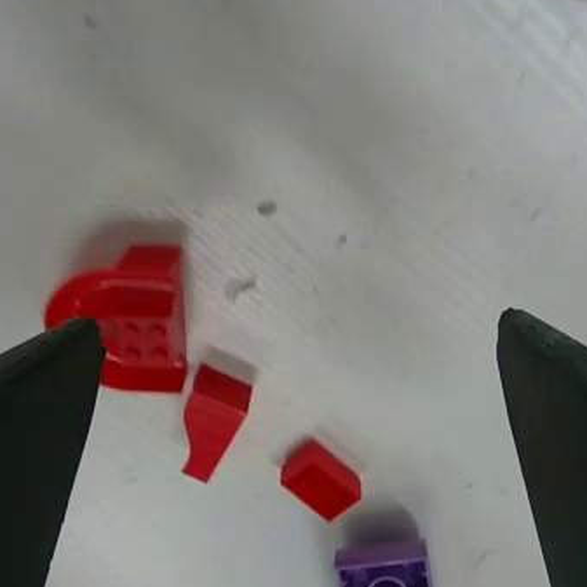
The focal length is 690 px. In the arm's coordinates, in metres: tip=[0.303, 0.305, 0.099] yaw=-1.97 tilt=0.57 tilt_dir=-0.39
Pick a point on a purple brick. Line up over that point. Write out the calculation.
Purple brick: pixel (385, 579)
Going straight down, the gripper lands at: (307, 242)
Error right in the picture ~ 0.024 m
Error up in the picture ~ -0.116 m
Picture right, in the arm's axes = (cos(yaw), sin(yaw)) = (cos(-1.97), sin(-1.97)) = (-0.389, -0.921)
Picture up, in the arm's axes = (-sin(yaw), cos(yaw)) = (0.921, -0.389)
Move = error right * picture right + error up * picture up = 0.024 * (-0.389, -0.921) + (-0.116) * (0.921, -0.389) = (-0.116, 0.023) m
Target = tip + move = (0.303, 0.305) + (-0.116, 0.023) = (0.187, 0.328) m
Distance to move = sqrt((-0.116)**2 + 0.023**2) = 0.118 m
Already lined up (within 0.02 m)? 0.118 >= 0.02, so no
